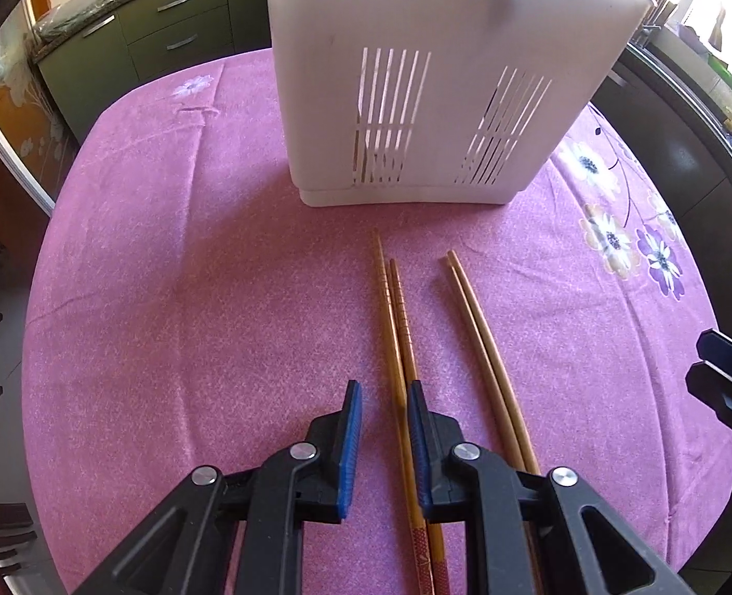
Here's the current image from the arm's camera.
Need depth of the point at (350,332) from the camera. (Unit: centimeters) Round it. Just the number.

15

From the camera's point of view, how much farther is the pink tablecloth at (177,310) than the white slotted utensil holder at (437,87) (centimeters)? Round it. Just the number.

4

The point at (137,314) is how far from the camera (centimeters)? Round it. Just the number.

14

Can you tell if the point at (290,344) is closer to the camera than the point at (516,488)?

no

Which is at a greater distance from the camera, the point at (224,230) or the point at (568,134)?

point at (568,134)

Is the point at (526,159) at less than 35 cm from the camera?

yes

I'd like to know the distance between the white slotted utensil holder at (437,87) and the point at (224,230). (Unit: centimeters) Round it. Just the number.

13

